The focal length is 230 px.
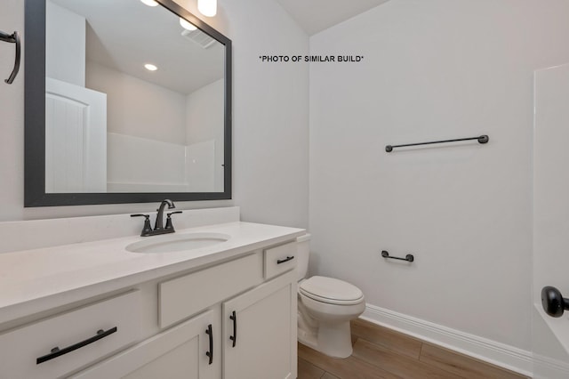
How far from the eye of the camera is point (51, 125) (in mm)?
823

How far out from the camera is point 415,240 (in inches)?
64.2

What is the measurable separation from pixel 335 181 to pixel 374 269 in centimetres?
76

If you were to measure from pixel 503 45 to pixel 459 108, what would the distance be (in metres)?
0.39

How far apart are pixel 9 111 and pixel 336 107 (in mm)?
1912

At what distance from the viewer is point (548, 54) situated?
1253 mm

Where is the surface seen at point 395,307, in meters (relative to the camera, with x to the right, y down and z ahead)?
(0.82, 0.87, 1.71)

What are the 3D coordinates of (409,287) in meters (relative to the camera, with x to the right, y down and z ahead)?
(0.89, 0.70, 1.65)

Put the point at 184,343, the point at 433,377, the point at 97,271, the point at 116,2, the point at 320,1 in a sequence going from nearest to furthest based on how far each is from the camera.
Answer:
the point at 97,271
the point at 184,343
the point at 116,2
the point at 433,377
the point at 320,1

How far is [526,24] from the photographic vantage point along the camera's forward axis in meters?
1.31

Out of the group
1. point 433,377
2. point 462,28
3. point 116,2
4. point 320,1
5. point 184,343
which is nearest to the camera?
point 184,343

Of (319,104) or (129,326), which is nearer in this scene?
(129,326)

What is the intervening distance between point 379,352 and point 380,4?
247 centimetres

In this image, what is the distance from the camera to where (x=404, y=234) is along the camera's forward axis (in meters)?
1.67

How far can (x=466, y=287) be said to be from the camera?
146 centimetres

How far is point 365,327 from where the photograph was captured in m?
1.72

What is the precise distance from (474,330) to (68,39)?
8.23 feet

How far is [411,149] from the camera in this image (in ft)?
5.44

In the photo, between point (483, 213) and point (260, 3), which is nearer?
point (483, 213)

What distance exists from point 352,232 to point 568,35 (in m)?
1.64

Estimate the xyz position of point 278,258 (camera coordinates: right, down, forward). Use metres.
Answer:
(-0.03, 0.30, 1.01)

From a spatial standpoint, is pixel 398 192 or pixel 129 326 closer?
pixel 129 326

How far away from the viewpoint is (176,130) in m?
1.22
